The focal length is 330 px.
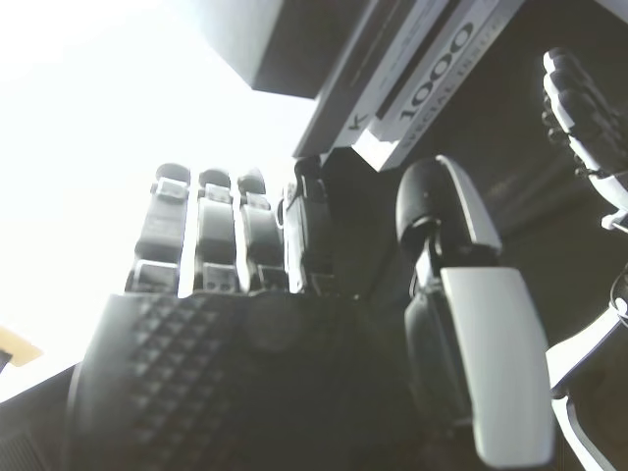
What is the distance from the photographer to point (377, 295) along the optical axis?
122.2 centimetres

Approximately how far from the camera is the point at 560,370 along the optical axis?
0.57 meters

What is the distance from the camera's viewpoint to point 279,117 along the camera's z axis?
161 mm

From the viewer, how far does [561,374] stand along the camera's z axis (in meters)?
0.57

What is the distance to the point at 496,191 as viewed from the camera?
876 millimetres

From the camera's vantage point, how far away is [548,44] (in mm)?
695
